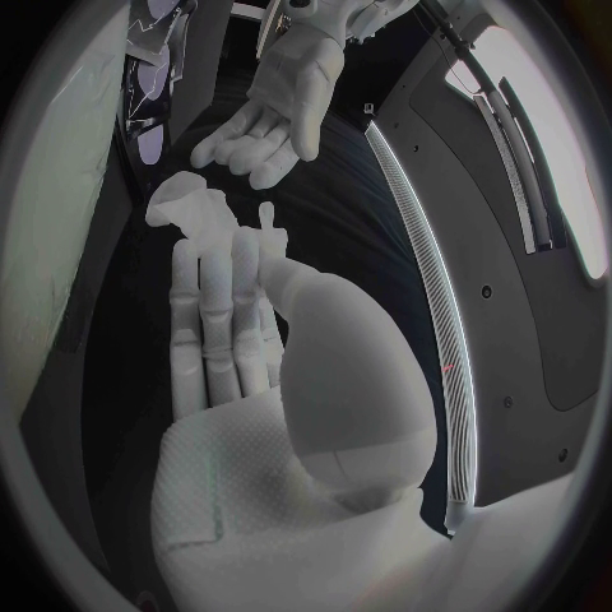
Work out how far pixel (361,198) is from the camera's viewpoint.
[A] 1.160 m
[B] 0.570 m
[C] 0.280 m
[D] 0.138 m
[A] 1.160 m
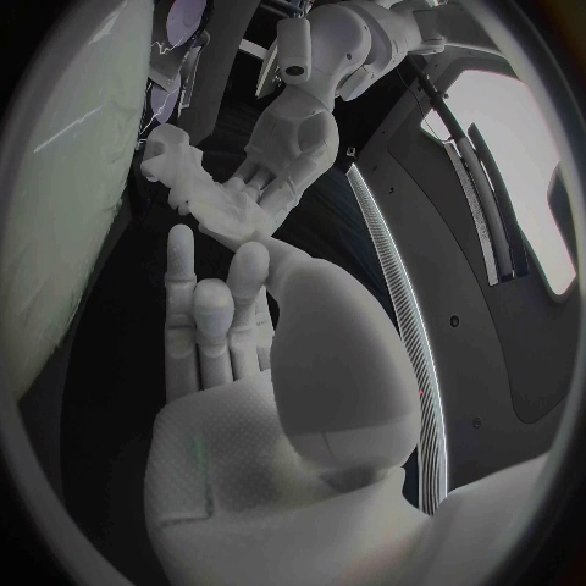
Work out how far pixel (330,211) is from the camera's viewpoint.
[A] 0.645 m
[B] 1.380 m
[B] 1.380 m
